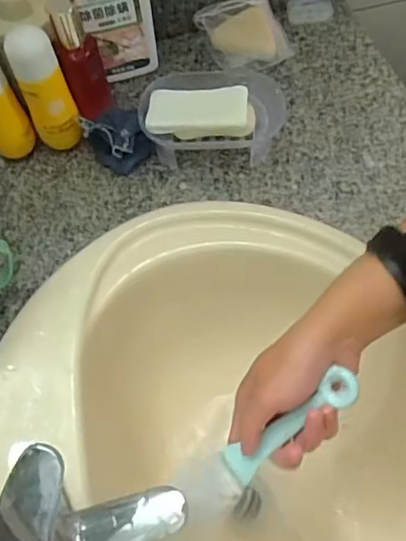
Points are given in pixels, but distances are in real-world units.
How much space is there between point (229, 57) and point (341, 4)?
0.183 meters

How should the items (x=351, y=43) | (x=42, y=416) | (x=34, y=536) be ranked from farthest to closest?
1. (x=351, y=43)
2. (x=42, y=416)
3. (x=34, y=536)

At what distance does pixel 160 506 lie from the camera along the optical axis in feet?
1.301

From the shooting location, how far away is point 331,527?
0.537 m

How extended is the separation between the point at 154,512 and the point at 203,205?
11.29 inches

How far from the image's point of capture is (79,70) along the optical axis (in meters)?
0.548

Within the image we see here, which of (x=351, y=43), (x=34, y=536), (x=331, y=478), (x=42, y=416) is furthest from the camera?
(x=351, y=43)

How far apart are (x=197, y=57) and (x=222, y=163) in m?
0.163

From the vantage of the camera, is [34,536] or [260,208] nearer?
[34,536]

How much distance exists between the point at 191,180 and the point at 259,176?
7.4 cm

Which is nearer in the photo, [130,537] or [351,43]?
[130,537]

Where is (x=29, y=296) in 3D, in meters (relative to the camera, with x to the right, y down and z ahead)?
(-0.169, 0.024, 0.534)

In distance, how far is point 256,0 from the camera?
0.651 metres

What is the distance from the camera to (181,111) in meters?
0.547

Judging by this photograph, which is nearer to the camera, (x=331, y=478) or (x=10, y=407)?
(x=10, y=407)

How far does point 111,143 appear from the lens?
56.7 centimetres

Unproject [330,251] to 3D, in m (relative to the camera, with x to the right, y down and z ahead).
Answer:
(0.125, -0.019, 0.530)

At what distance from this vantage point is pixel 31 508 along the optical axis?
1.279 ft

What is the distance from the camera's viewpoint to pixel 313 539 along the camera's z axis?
1.768ft

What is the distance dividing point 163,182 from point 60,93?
0.140 metres

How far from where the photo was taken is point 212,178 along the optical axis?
1.913 ft

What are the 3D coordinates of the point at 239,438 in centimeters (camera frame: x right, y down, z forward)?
(2.7, 12.6, 42.2)

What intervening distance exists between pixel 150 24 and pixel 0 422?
438 millimetres
